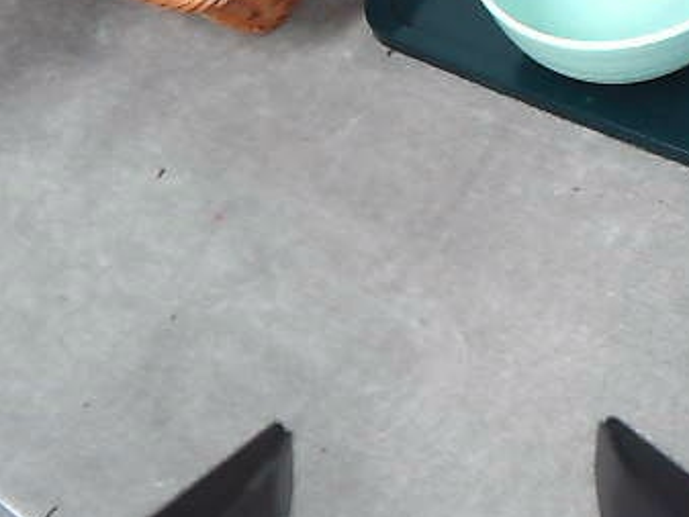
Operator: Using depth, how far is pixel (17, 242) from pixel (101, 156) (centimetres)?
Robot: approximately 5.7 centimetres
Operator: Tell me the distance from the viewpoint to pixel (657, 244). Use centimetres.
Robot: approximately 34.7 centimetres
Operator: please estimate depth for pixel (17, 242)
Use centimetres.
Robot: approximately 46.5 centimetres
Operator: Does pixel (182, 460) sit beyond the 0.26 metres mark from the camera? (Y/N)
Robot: Y
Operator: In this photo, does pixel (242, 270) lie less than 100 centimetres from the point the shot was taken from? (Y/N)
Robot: Y
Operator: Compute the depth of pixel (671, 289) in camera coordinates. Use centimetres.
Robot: approximately 33.8 centimetres
